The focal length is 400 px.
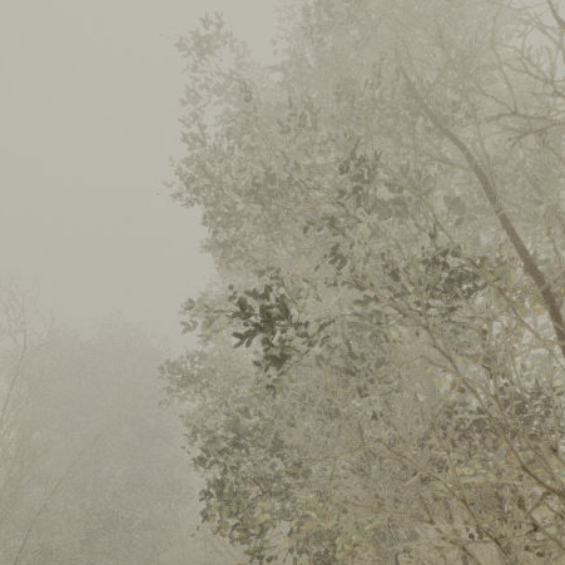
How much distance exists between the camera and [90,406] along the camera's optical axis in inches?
997

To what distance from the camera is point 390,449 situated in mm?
3108

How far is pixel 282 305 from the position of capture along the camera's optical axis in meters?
4.54

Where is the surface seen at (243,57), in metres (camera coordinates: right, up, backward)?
(-1.08, 6.33, -12.08)

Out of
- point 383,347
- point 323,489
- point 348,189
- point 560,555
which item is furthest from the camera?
point 348,189

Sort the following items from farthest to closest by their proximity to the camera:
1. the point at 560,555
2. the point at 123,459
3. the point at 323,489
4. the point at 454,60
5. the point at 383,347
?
the point at 123,459 > the point at 323,489 > the point at 383,347 > the point at 560,555 > the point at 454,60

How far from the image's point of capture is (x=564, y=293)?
4127mm

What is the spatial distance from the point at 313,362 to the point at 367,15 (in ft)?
22.1

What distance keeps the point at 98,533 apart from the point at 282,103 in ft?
70.5

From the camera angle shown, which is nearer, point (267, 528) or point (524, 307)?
point (524, 307)

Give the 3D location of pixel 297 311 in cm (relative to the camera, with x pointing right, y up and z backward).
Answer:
(19, -37, -481)

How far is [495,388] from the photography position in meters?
4.06

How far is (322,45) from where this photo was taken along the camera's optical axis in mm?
8481

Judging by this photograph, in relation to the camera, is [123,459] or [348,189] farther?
[123,459]

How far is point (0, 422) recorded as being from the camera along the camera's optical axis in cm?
1270

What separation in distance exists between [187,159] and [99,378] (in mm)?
21889

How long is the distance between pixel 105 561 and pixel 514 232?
102ft

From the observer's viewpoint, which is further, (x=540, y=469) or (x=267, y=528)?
(x=267, y=528)

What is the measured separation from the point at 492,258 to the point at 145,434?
72.8ft

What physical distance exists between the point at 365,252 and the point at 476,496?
10.5 ft

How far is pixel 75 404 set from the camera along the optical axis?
2339 cm

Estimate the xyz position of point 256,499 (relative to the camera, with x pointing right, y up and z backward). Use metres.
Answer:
(-0.52, -4.40, -7.74)

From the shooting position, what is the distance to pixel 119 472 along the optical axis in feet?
76.5
